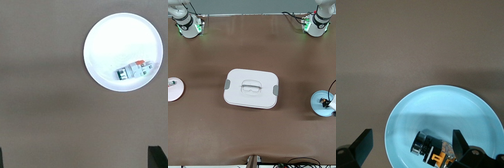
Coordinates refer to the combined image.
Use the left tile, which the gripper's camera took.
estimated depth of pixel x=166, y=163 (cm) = 12.7
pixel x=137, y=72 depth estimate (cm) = 56.0
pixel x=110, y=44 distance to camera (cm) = 57.9
